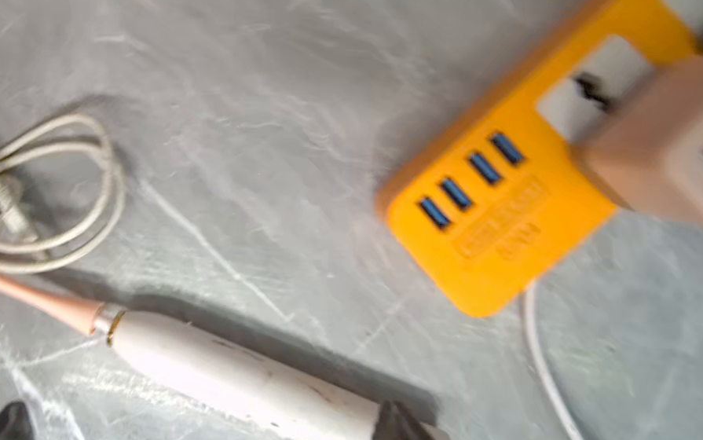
What distance is the surface at (269, 196) from the camera at? I need it in metres. Tell me briefly.
=> Looks like 0.225 metres.
Need depth of the surface at (24, 196) from the camera. I need it in metres. Tell me briefly.
=> Estimated at 0.215 metres.
How far away from the viewer does the surface at (583, 115) sit? I need it in metres. Tell me briefly.
=> Maybe 0.201 metres.
How far back from the lens is the surface at (408, 165)? I need it in metres. Answer in a sentence.
=> Its depth is about 0.222 metres.
For the log: distance between the surface at (119, 375) and the surface at (181, 321)? I need it in metres. Tell me briefly.
=> roughly 0.042 metres
